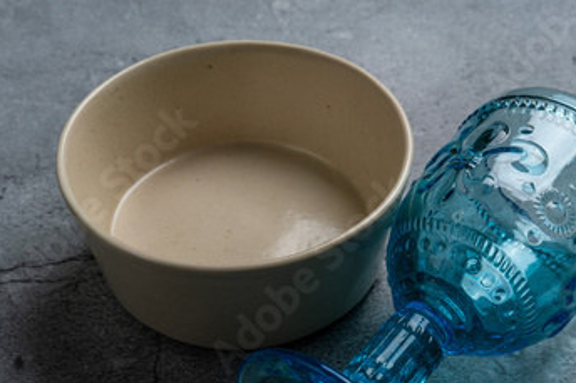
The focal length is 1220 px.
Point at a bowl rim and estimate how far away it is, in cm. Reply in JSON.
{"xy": [258, 265], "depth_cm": 39.7}
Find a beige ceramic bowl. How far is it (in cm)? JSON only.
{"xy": [238, 116], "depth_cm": 52.3}
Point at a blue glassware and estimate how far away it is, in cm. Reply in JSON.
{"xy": [457, 290], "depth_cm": 40.6}
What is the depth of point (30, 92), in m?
0.568
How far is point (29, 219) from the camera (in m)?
0.502
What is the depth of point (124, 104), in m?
0.490
